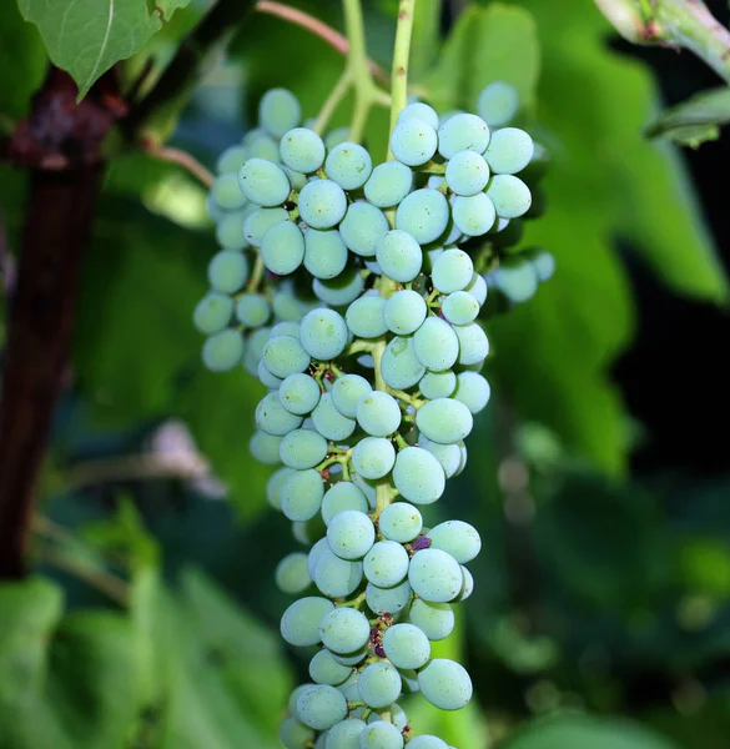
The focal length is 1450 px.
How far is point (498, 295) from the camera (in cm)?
43.8
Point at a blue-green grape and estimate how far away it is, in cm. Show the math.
Location: (418, 476)
Opposite edges: (403, 448), (433, 501)
Size in the image = √((433 − 403)² + (501 − 448)²) = 61 px
Physical size ≈ 1.5 cm
Distance = focal length × physical size / size in the image = 1450 × 1.5 / 61 = 35.7 cm
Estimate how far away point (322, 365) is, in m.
0.386
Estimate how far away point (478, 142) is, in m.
0.375
